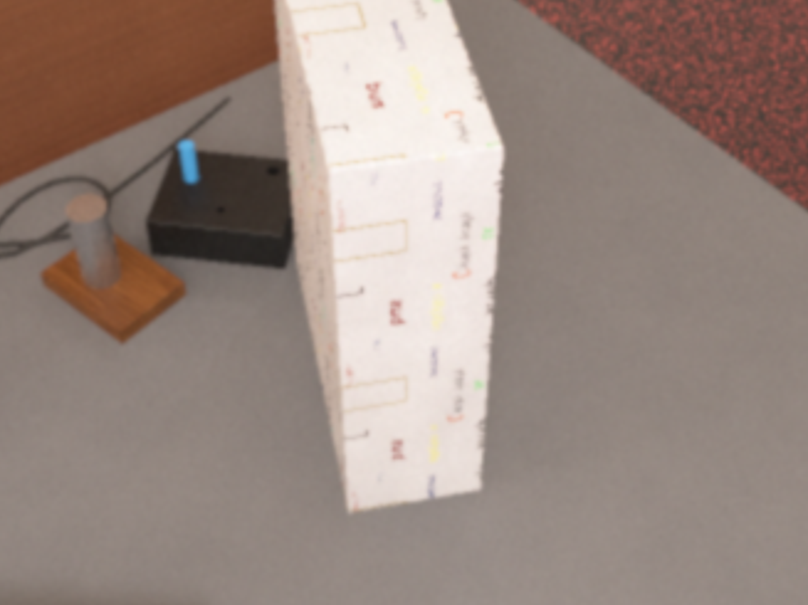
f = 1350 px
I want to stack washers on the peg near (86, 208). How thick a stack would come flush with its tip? 54 mm
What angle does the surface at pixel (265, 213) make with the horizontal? 0°
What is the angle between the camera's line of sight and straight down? 42°
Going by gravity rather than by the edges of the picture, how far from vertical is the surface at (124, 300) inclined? 90°
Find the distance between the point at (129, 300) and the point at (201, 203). 73 mm
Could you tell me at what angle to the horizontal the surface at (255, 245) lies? 89°
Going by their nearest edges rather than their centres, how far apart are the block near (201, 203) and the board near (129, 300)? 8 mm
